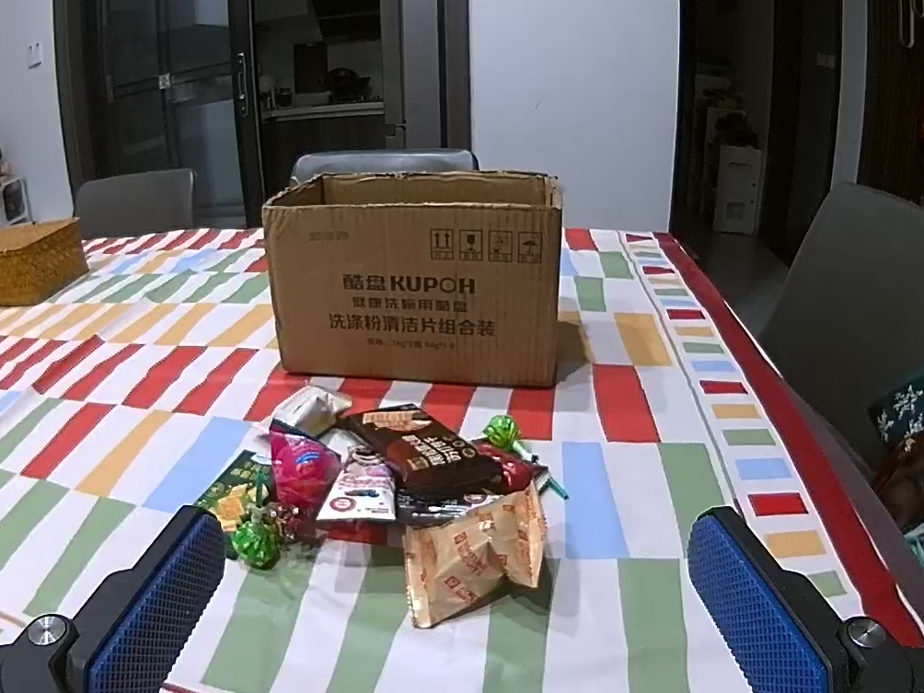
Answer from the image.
**Of the two upright gridlines in a rule-of-thirds overlay, which one, left or right, is closer to the green-wrapped lollipop?
1: right
2: left**
2

**Would sliding the tan crinkled pouch rightward in the image start closing the horizontal gap to the green-wrapped lollipop?
1: yes
2: no**
2

